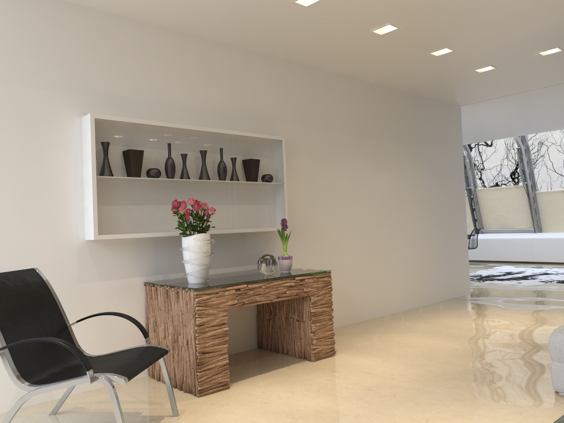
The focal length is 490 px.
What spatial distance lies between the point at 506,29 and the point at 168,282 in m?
3.80

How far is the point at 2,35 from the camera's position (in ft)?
11.1

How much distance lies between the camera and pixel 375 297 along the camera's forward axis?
600cm

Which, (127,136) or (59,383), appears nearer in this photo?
(59,383)

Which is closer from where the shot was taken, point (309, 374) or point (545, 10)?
point (309, 374)

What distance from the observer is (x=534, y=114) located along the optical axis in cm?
850

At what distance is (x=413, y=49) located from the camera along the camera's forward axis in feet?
16.5

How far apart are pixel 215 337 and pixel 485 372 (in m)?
2.04

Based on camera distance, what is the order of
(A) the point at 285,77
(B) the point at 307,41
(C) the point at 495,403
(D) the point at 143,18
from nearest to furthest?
(C) the point at 495,403 < (D) the point at 143,18 < (B) the point at 307,41 < (A) the point at 285,77

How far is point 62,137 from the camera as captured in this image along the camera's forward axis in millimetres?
3621

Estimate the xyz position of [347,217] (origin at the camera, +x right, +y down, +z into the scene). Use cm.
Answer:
(76, 7, 572)

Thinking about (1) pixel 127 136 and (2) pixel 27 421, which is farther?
(1) pixel 127 136

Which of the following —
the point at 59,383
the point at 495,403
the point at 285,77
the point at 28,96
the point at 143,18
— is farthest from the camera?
the point at 285,77

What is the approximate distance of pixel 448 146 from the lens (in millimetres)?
7345

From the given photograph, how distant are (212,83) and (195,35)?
1.44 feet

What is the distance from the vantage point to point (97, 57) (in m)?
3.83

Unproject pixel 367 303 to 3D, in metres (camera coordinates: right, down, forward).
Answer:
(1.02, 1.09, 5.89)

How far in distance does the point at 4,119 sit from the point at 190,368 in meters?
2.13

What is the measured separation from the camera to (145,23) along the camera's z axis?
412 cm

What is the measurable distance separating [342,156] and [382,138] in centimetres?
84

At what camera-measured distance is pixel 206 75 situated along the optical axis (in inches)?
177

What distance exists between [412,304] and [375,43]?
3429 millimetres

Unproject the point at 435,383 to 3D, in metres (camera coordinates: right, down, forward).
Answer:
(1.09, 1.22, 3.50)
